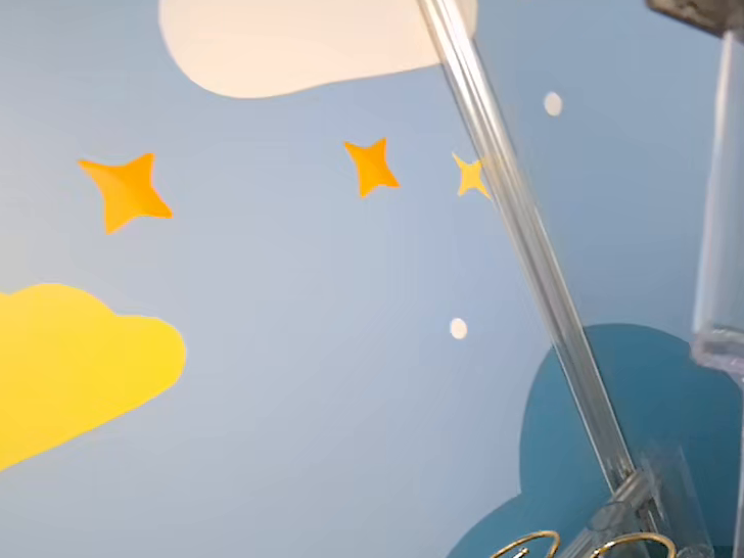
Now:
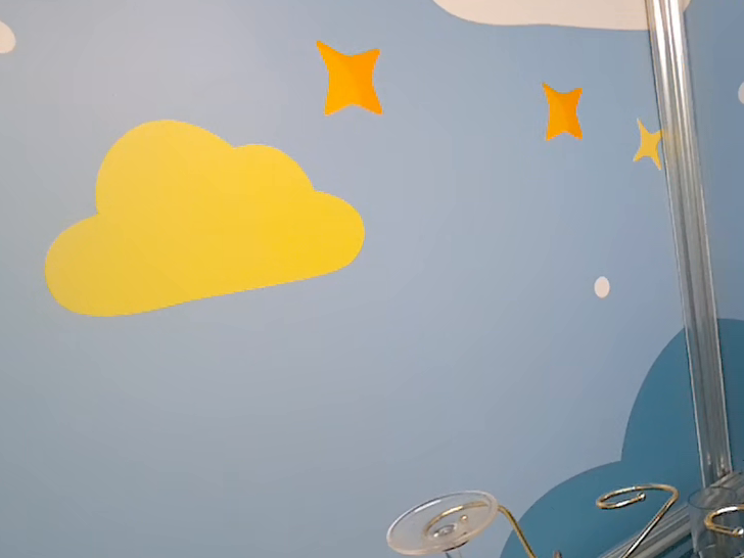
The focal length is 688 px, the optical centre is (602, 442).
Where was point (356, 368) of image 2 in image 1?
[211, 488]
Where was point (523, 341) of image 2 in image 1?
[390, 407]
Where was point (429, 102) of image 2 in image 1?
[223, 192]
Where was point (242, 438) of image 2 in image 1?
out of view
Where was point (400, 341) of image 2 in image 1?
[254, 446]
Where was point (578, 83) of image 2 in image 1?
[383, 133]
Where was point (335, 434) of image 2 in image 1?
out of view
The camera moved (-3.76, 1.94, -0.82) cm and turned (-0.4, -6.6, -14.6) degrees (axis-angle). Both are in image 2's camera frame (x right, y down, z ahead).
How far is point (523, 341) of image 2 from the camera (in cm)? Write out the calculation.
Same point in image 1: (390, 407)
Lens distortion: small
Corrected for the turn = (390, 407) rotated by (0.4, 6.6, 14.6) degrees = (489, 362)
Shift in x = 489 - 523 = -34 px
Pixels from centre = 489 - 602 = -113 px
Depth = (focal length * move right - pixels from centre * move ahead) / shift = (688 * (-3.76) - (-113) * (-0.82)) / (-34) = (-2586.88 - 92.66) / (-34) = -2679.54 / (-34) = 78.8 cm
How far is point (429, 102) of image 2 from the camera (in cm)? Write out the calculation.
Same point in image 1: (223, 192)
Lens distortion: small, but non-square pixels can throw off triangulation
Estimated depth ≈ 65.0 cm
